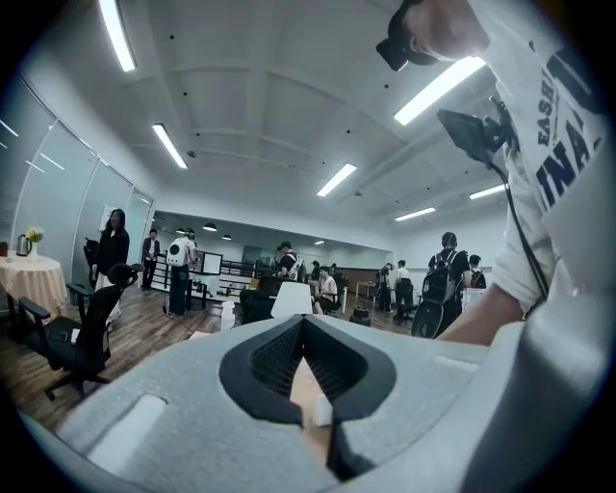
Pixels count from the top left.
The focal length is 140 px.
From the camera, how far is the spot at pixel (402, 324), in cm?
Approximately 306.5 centimetres.
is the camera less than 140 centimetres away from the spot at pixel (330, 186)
no
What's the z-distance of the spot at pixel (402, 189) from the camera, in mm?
It's about 3539 millimetres away.
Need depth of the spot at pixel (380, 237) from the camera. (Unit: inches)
It's roughly 210.0 inches from the lens.
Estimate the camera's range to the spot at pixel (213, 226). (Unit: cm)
It's about 481.5 centimetres away.
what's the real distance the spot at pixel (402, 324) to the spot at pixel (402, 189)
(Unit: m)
I'd say 3.664 metres.
